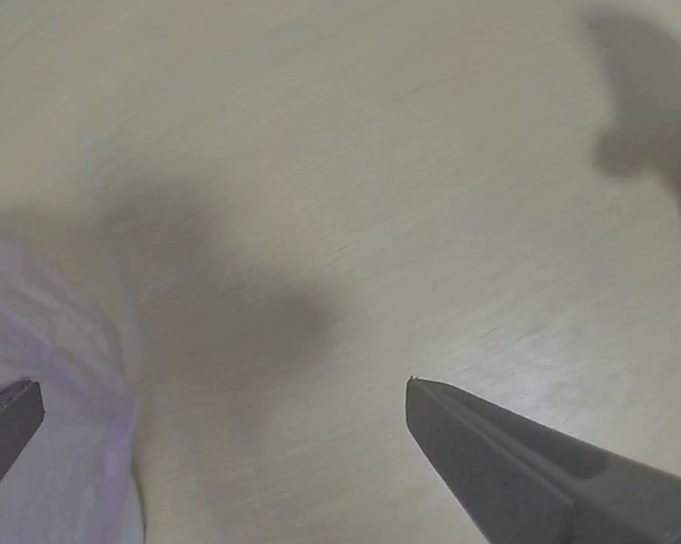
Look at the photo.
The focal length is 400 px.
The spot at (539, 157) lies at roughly 20.3 cm from the camera.
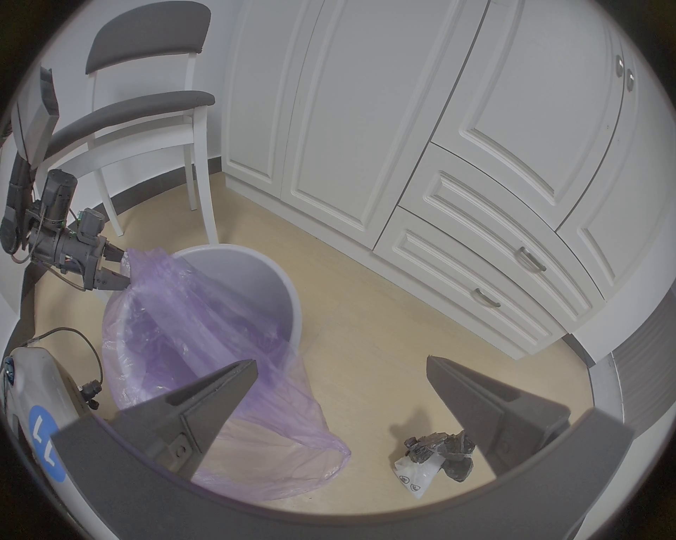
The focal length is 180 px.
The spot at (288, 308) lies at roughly 22.7 cm from the camera.
